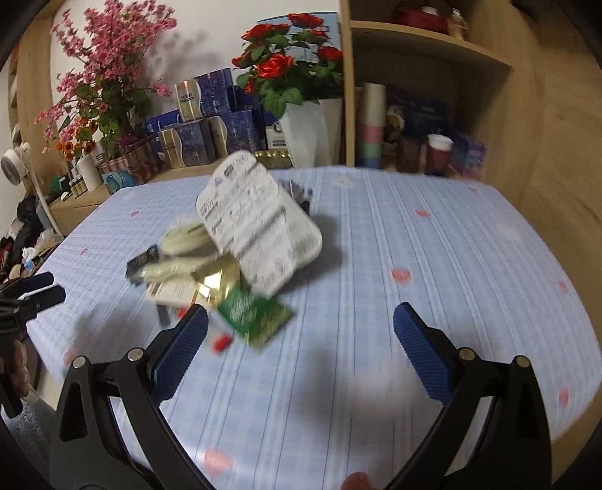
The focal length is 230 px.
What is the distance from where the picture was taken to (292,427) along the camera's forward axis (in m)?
0.137

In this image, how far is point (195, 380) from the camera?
0.168m

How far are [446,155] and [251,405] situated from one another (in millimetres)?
623

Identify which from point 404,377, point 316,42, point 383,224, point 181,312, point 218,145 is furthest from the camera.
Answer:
point 218,145

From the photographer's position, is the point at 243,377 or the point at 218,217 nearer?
the point at 243,377

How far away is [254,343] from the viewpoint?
0.199 meters

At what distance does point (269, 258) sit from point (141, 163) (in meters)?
0.780

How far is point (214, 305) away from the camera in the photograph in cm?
21.8

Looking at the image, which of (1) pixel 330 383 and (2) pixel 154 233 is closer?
(1) pixel 330 383

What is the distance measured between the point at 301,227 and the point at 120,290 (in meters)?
0.278

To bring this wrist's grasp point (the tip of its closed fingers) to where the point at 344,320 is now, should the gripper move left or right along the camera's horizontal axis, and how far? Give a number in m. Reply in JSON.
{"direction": "right", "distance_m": 0.040}

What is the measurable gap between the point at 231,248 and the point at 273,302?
0.084 m

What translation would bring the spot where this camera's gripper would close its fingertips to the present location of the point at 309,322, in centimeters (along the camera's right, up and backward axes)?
(0.6, -4.3, -8.8)

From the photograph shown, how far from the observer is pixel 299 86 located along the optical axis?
16.11 inches

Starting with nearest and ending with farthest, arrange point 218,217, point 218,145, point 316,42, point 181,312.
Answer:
point 181,312, point 218,217, point 316,42, point 218,145

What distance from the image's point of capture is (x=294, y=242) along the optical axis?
0.759 ft

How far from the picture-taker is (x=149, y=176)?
73.1 cm

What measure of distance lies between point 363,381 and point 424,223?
0.874 ft

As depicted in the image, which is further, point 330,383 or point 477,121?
point 477,121

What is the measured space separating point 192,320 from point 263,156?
0.719 metres

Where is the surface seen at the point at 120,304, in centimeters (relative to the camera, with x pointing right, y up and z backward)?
(-24.9, -8.6, -23.7)

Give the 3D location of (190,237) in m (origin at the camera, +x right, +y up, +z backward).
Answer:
(-0.148, 0.006, -0.283)

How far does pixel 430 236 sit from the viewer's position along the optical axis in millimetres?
308

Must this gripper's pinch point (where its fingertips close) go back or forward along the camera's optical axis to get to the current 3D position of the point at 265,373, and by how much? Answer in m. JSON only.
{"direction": "forward", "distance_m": 0.048}

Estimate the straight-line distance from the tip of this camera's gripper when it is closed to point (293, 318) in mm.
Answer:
102

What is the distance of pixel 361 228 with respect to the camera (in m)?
0.332

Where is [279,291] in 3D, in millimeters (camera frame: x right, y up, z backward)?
(-24, -55, -251)
